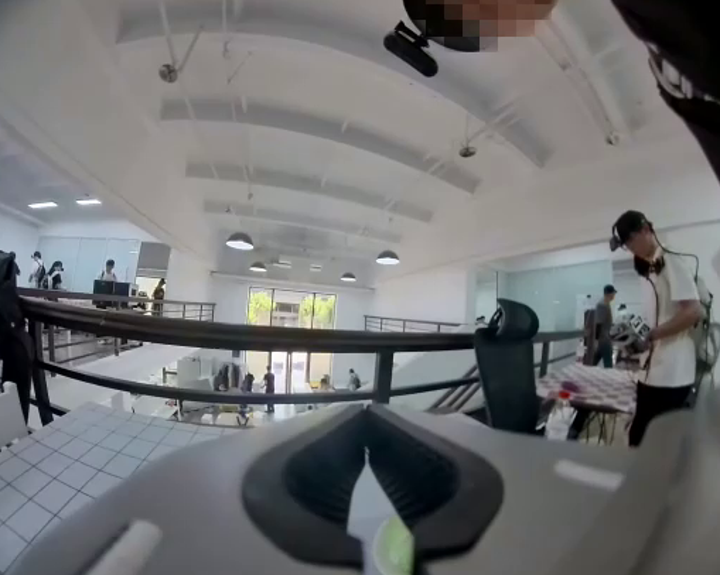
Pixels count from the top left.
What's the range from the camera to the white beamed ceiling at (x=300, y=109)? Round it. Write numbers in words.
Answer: two hundred thirty centimetres
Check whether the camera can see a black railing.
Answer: yes
